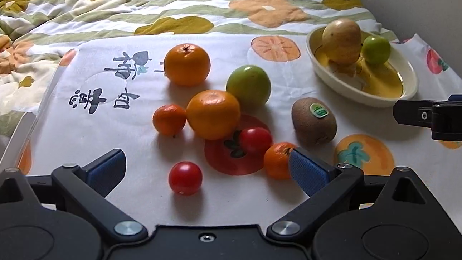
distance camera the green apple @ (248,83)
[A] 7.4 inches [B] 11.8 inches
B
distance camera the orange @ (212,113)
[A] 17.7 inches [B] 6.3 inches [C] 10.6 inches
C
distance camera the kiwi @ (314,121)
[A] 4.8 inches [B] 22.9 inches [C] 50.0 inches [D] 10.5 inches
D
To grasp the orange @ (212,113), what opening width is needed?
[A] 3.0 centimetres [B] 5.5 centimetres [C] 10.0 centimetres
B
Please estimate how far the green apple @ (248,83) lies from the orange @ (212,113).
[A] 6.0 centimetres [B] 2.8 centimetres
A
